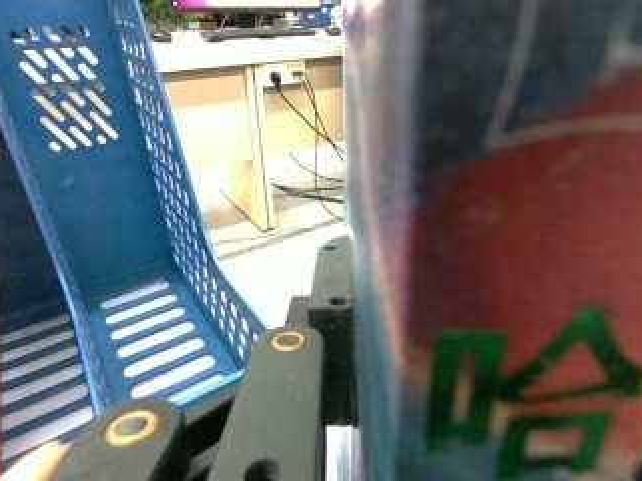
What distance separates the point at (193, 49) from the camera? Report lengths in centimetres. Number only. 146.8
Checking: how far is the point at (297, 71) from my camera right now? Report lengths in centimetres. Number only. 163.2
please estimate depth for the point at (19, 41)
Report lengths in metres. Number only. 0.314
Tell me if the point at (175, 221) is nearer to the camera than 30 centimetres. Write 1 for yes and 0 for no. 0
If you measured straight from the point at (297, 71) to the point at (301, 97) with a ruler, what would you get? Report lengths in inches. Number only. 3.9
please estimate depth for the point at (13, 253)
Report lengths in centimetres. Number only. 36.9
